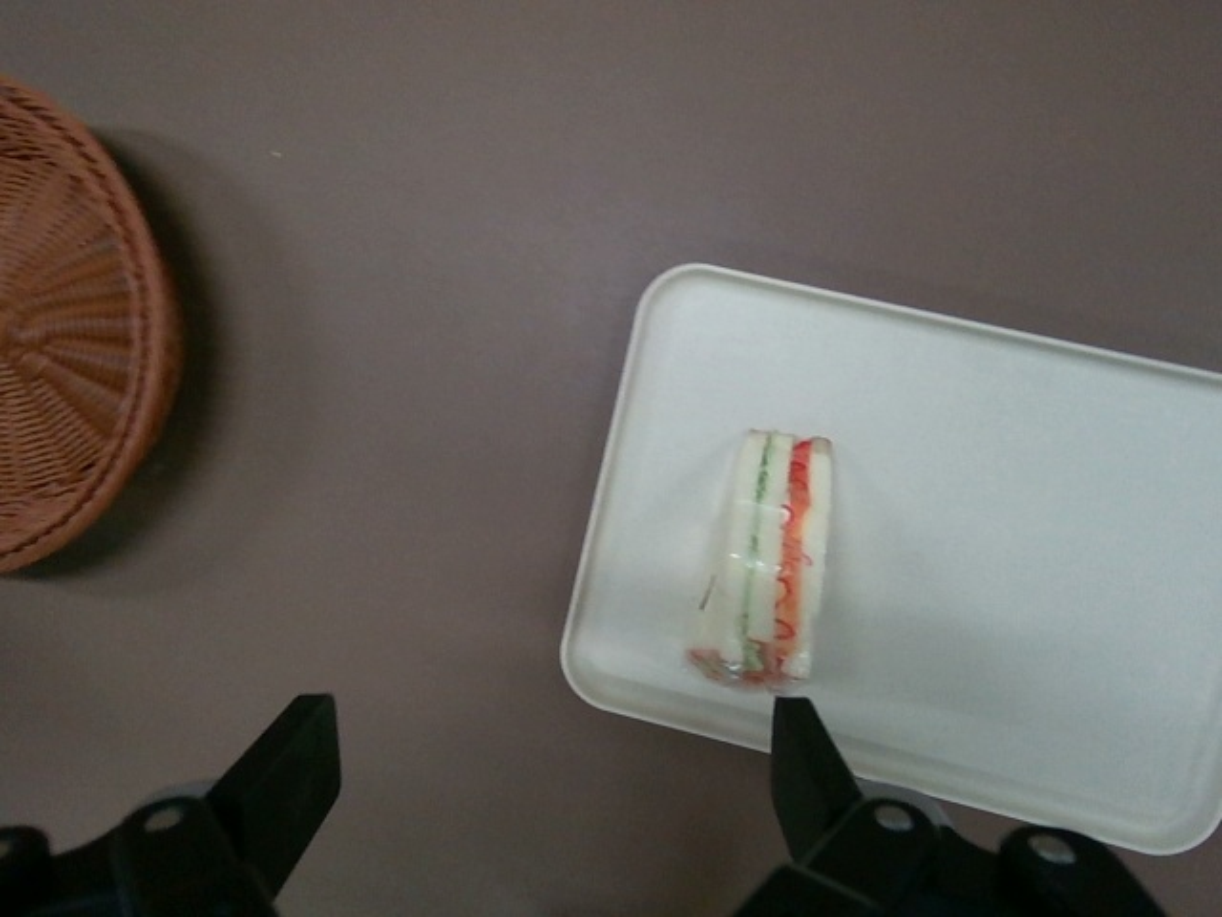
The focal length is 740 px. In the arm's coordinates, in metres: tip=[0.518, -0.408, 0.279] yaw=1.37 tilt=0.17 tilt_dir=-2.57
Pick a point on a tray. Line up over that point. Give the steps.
Tray: pixel (1020, 640)
Going straight down, the gripper lands at: (649, 536)
Error right in the picture: about 0.210 m
Error up in the picture: about -0.060 m
Picture right, in the arm's axes = (cos(yaw), sin(yaw)) = (cos(1.37), sin(1.37)) = (0.199, 0.980)
Picture up, in the arm's axes = (-sin(yaw), cos(yaw)) = (-0.980, 0.199)
Move = error right * picture right + error up * picture up = 0.210 * (0.199, 0.980) + (-0.060) * (-0.980, 0.199) = (0.101, 0.194) m
Goal = tip + move = (0.518, -0.408) + (0.101, 0.194) = (0.619, -0.214) m
Length of the move = sqrt(0.101^2 + 0.194^2) = 0.219 m
Lined up to begin with (within 0.02 m)? 0.219 >= 0.02, so no
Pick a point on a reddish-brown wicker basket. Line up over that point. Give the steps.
Reddish-brown wicker basket: pixel (90, 358)
Going straight down, the gripper lands at: (649, 536)
Error right in the picture: about -0.343 m
Error up in the picture: about 0.112 m
Picture right, in the arm's axes = (cos(yaw), sin(yaw)) = (cos(1.37), sin(1.37)) = (0.199, 0.980)
Picture up, in the arm's axes = (-sin(yaw), cos(yaw)) = (-0.980, 0.199)
Move = error right * picture right + error up * picture up = -0.343 * (0.199, 0.980) + 0.112 * (-0.980, 0.199) = (-0.178, -0.314) m
Goal = tip + move = (0.518, -0.408) + (-0.178, -0.314) = (0.340, -0.722) m
Length of the move = sqrt((-0.178)^2 + (-0.314)^2) = 0.361 m
Lined up to begin with (within 0.02 m)? 0.361 >= 0.02, so no
